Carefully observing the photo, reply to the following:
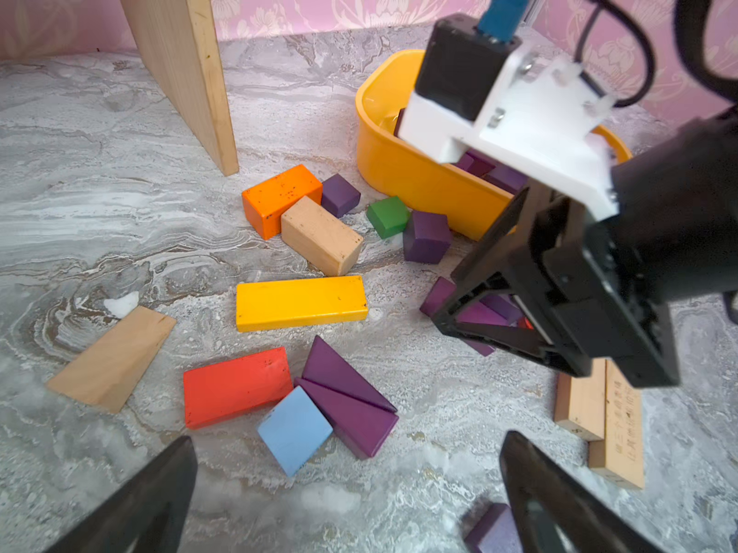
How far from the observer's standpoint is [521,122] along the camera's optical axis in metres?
0.13

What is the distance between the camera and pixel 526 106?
0.13m

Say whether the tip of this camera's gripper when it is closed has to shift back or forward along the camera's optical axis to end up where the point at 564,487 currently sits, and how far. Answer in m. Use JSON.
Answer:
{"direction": "back", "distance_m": 0.022}

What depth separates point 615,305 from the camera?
0.11m

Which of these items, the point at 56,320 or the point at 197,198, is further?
the point at 197,198

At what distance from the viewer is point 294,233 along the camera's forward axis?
0.773 ft

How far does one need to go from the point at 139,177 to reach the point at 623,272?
333 millimetres

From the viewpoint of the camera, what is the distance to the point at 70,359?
0.593ft

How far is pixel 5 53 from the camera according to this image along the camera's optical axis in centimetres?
31.2

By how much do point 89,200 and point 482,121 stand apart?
0.29m

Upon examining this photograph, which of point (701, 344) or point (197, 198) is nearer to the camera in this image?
point (197, 198)

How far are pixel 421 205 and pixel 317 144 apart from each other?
0.13 m

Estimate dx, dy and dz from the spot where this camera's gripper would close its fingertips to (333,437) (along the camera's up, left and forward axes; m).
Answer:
(-0.044, 0.016, 0.097)

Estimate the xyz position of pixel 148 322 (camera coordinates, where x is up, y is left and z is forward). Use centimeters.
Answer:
(-2.8, 14.6, 19.6)

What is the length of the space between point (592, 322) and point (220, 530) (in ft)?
0.65

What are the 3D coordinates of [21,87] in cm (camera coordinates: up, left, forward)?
(17.3, 33.9, 27.9)

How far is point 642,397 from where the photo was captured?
25.3 cm

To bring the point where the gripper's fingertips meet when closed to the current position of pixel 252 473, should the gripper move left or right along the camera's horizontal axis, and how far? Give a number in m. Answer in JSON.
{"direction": "left", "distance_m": 0.060}

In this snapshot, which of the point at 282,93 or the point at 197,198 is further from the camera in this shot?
the point at 282,93

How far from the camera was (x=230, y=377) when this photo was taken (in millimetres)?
182

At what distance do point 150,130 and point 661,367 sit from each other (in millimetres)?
390

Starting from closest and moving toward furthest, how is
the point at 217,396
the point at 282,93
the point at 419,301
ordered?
the point at 217,396 < the point at 419,301 < the point at 282,93

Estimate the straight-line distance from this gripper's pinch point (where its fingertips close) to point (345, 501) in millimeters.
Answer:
109

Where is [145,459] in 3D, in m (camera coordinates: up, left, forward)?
(-0.095, 0.125, 0.166)

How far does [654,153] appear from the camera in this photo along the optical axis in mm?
122

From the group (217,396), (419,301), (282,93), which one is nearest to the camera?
(217,396)

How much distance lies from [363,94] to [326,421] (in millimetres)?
243
